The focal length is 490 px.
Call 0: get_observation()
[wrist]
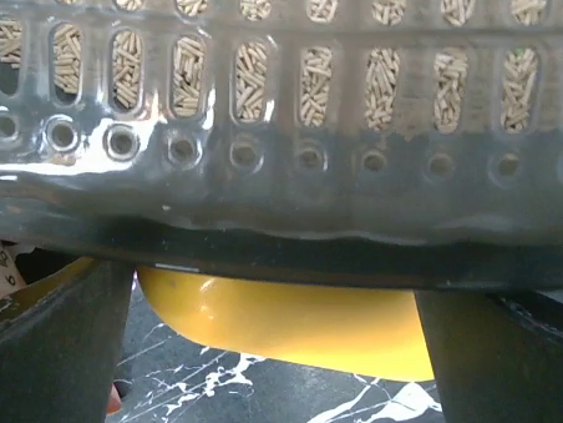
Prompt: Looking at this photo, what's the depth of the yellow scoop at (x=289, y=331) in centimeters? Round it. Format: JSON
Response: {"value_cm": 14}

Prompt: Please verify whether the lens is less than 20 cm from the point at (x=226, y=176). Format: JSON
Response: {"value": true}

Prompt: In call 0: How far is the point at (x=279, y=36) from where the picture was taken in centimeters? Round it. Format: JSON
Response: {"value_cm": 7}

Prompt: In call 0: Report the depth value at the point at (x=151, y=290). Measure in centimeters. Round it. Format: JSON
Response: {"value_cm": 14}

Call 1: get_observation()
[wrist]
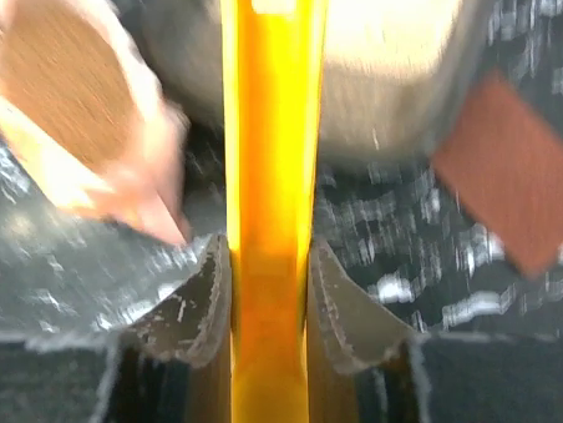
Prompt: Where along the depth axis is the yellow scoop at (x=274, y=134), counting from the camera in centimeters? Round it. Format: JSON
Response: {"value_cm": 11}

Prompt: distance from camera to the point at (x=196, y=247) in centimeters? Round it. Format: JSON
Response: {"value_cm": 42}

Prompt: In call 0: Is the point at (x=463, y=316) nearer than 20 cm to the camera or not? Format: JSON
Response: {"value": true}

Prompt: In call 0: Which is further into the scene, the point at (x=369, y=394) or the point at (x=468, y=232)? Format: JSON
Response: {"value": "point at (x=369, y=394)"}

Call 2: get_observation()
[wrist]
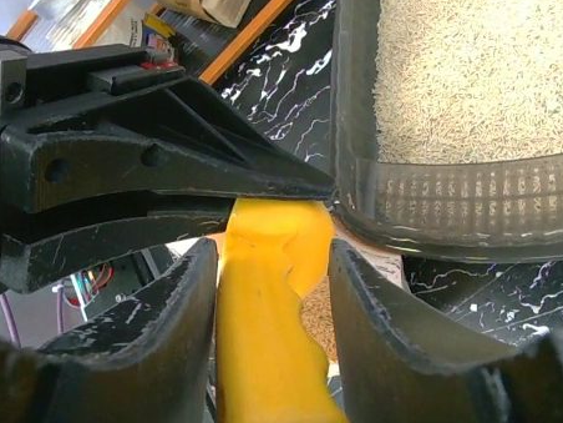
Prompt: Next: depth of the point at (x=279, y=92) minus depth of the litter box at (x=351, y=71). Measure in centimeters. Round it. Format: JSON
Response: {"value_cm": 12}

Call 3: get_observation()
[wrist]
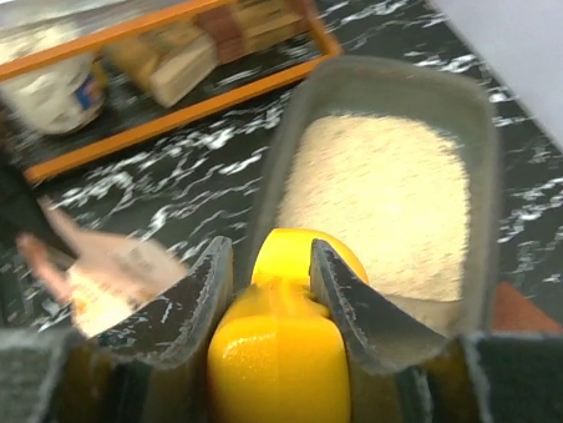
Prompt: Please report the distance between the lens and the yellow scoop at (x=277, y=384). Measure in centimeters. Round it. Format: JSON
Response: {"value_cm": 8}

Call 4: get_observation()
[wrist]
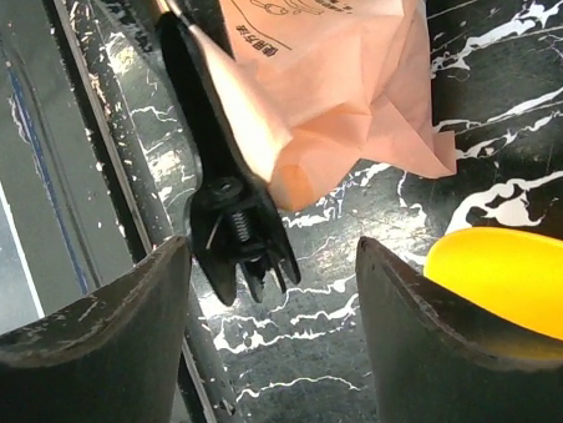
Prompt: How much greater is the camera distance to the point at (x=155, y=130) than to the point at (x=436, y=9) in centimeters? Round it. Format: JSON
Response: {"value_cm": 10}

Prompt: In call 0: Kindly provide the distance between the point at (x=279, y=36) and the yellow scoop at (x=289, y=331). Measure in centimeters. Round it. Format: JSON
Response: {"value_cm": 9}

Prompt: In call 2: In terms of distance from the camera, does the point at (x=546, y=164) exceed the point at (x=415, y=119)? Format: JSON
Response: {"value": false}

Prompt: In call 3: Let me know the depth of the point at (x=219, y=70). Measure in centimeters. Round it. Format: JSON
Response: {"value_cm": 71}

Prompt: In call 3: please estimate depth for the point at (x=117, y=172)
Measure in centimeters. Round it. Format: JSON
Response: {"value_cm": 65}

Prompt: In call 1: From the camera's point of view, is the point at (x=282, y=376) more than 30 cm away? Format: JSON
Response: {"value": false}

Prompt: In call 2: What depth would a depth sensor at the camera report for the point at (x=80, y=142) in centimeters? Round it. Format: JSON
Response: {"value_cm": 14}

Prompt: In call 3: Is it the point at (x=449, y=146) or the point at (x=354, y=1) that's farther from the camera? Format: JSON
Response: {"value": "point at (x=354, y=1)"}

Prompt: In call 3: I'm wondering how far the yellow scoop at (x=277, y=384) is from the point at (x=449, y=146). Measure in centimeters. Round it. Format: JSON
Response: {"value_cm": 62}

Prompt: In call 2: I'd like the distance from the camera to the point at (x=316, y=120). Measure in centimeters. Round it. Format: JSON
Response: {"value_cm": 55}

